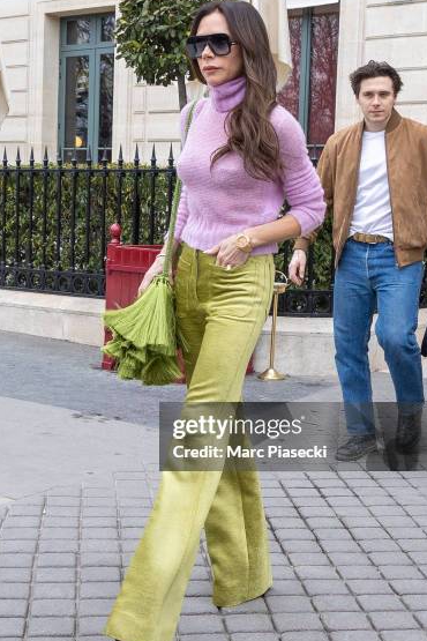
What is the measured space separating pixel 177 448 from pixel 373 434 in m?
2.78

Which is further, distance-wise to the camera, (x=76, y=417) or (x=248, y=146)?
(x=76, y=417)

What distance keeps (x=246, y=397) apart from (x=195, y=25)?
13.5 ft

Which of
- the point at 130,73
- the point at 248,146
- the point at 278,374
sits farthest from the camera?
the point at 130,73

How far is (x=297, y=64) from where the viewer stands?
45.5 ft

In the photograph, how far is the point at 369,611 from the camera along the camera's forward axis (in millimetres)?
3420

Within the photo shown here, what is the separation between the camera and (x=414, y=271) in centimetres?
524

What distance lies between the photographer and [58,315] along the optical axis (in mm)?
9359

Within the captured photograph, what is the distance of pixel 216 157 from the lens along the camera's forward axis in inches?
120

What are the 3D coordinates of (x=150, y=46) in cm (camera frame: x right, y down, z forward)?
(-51, -222, 806)

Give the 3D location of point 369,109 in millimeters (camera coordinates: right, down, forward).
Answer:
(822, -1110, 5229)

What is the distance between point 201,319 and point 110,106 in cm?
1323

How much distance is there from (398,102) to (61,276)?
5.20 meters

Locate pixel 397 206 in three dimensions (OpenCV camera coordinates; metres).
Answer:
(0.96, -0.60, 5.21)

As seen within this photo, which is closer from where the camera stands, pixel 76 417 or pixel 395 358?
pixel 395 358

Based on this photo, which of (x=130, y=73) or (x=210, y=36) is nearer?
(x=210, y=36)

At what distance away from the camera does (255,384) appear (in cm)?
753

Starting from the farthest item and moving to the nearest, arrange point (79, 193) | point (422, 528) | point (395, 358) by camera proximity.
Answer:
point (79, 193)
point (395, 358)
point (422, 528)

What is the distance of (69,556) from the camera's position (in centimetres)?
383

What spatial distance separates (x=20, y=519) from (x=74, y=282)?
17.8ft

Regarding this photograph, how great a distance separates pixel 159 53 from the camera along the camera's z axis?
8.10m

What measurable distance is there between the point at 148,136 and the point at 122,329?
1199cm

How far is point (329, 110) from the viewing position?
44.7 feet
